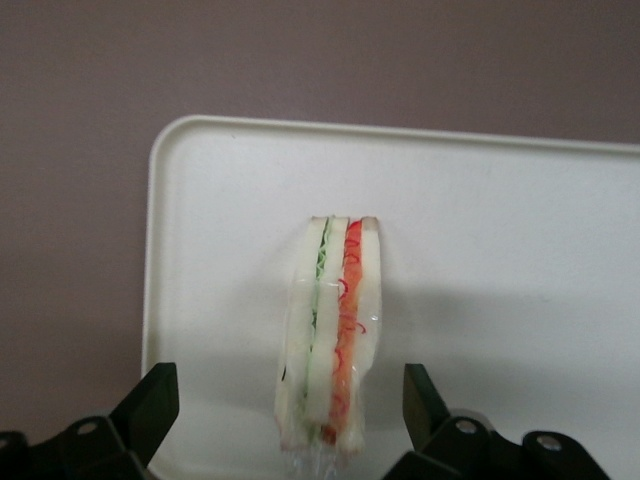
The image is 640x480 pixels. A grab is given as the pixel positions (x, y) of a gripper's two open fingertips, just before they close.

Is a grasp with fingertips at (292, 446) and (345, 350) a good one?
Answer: No

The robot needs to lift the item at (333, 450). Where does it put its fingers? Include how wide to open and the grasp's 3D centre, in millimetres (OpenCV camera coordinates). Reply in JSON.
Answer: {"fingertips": [[271, 345], [393, 348]], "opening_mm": 70, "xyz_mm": [5, 58, 222]}

